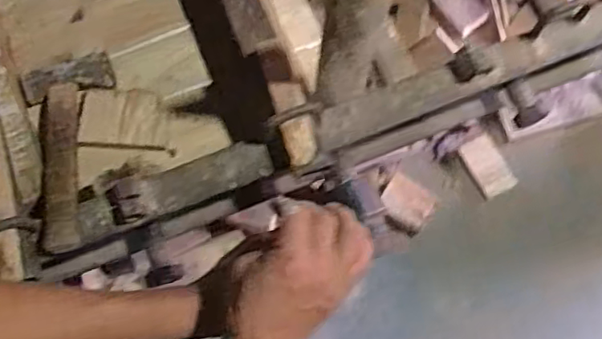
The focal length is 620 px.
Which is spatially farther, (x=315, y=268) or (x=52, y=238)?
(x=52, y=238)

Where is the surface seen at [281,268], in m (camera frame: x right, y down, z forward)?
(-0.015, 0.075, 0.470)

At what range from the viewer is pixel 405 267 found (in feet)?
5.064

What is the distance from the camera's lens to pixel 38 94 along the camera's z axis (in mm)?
860

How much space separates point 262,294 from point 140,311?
113 mm

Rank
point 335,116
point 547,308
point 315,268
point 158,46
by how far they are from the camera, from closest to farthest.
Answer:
point 315,268 → point 335,116 → point 158,46 → point 547,308

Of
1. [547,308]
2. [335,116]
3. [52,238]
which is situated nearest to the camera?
[52,238]

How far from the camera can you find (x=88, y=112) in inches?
32.81

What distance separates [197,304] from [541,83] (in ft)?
2.076

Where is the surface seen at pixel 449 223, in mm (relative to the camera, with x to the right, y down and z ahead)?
(374, 136, 1569)

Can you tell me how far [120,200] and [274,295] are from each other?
1.095 ft

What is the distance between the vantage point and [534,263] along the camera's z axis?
151.7cm

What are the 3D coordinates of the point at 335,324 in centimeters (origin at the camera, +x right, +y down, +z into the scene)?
(8.1, 36.7, 147.6)

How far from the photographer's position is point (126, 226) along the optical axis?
748 millimetres

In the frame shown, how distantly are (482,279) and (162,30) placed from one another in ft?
3.303

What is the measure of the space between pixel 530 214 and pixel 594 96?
357 millimetres

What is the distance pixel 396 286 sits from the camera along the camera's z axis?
152.6cm

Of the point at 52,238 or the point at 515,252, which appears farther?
the point at 515,252

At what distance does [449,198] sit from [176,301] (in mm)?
1162

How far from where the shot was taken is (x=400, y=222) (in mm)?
1487

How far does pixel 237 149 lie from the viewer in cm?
76.0

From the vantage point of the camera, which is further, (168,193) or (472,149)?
(472,149)

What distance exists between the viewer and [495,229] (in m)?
1.556
